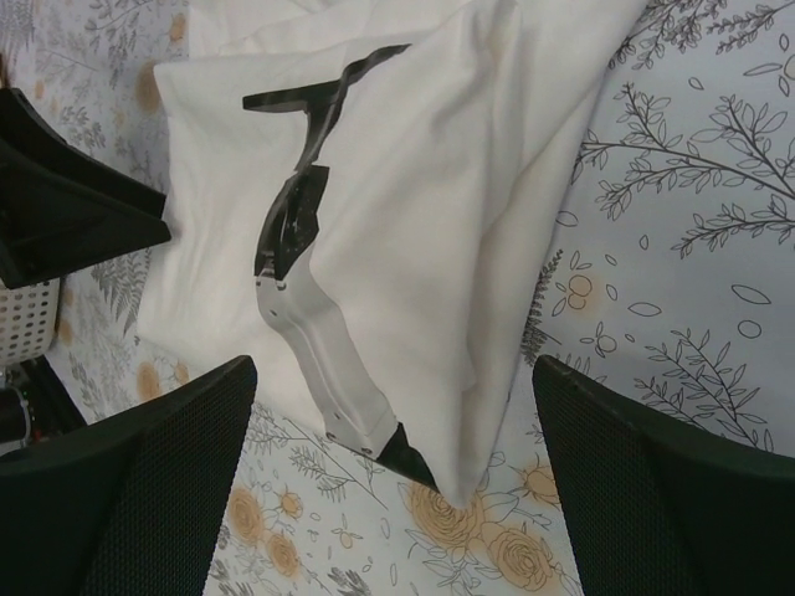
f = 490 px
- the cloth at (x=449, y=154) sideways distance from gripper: 0.019 metres right
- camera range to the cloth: 0.173 metres
